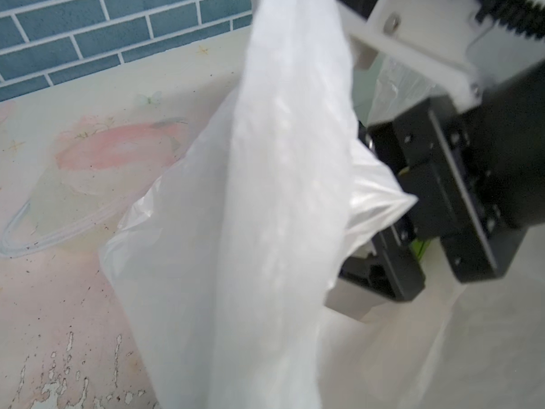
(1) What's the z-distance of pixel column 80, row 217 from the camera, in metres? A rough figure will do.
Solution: 0.33 metres.
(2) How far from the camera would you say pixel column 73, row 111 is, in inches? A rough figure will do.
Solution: 17 inches.
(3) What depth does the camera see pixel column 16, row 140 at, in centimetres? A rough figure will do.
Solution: 40 centimetres.
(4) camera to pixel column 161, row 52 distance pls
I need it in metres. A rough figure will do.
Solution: 0.54 metres.
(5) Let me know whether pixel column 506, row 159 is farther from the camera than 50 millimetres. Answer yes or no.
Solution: Yes.
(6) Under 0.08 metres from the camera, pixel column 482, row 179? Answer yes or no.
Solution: No.
